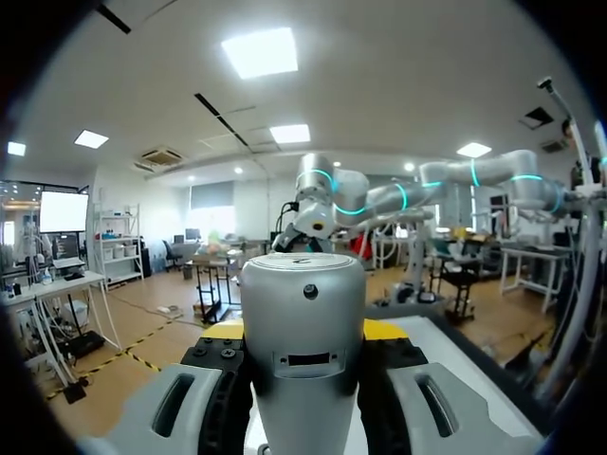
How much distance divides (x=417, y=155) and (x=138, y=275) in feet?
22.326

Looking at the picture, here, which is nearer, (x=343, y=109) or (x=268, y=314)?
(x=268, y=314)

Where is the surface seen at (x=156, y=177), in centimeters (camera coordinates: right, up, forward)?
(-376.7, 139.6, 379.3)

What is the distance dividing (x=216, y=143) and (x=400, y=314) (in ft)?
12.129

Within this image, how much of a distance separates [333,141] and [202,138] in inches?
91.65

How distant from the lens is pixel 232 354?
64 mm

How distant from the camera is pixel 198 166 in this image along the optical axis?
375.0cm

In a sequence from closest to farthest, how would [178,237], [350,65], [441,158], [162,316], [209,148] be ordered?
1. [350,65]
2. [162,316]
3. [209,148]
4. [441,158]
5. [178,237]

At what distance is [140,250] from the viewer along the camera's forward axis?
348.9 centimetres

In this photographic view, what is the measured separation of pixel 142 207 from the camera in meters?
3.693

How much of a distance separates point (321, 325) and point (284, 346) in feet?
0.054

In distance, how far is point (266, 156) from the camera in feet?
12.565

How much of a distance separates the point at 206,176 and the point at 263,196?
1600mm

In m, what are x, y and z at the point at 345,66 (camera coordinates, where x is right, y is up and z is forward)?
(0.373, 1.658, 1.452)

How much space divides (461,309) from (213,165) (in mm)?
5064

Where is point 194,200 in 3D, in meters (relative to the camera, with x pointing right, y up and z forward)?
(-3.014, 0.894, 4.708)

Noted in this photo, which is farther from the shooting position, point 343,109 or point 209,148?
point 209,148

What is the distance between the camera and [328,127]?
285.9cm

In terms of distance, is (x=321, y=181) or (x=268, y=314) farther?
(x=321, y=181)

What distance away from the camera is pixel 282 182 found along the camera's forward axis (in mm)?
4713

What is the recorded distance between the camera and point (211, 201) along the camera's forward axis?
470.3 cm

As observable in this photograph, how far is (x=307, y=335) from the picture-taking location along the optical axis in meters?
0.066

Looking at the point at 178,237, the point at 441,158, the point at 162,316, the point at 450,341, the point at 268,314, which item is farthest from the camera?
the point at 178,237
